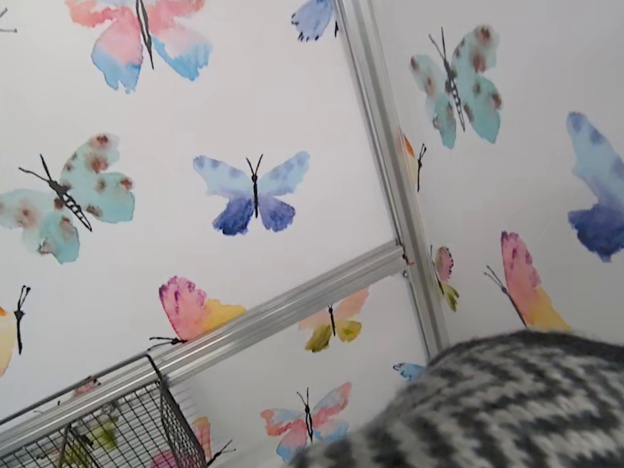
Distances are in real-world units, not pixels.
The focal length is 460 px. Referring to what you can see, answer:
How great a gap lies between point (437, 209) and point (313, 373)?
296mm

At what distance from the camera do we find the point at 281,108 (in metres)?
0.570

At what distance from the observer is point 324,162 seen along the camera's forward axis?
605 mm

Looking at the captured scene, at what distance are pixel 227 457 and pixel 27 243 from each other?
1.272 feet

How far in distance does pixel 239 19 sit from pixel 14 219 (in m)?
0.317

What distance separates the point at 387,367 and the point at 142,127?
0.483 m

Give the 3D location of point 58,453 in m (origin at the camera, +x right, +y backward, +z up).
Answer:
(-0.316, -0.581, -0.257)

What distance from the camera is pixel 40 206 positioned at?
1.699ft

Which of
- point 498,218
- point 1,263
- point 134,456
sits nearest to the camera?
point 498,218

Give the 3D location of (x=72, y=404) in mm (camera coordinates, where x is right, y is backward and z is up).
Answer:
(-291, -569, -196)

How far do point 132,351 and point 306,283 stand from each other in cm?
23.8

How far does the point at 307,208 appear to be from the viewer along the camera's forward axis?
614 millimetres

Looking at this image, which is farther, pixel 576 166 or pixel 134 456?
pixel 134 456

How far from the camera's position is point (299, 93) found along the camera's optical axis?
572 mm

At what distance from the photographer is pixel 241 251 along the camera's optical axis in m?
0.602

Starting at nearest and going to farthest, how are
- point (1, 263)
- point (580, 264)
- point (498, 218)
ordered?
point (580, 264) → point (498, 218) → point (1, 263)

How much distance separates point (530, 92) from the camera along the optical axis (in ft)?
1.141

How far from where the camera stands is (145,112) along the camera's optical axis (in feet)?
1.724

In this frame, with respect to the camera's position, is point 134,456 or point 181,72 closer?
point 181,72

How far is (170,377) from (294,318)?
173 millimetres

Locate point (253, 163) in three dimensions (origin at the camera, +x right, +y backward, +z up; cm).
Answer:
(-7.0, -57.7, 8.0)

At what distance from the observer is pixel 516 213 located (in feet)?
1.374

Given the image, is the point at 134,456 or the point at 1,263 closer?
the point at 1,263
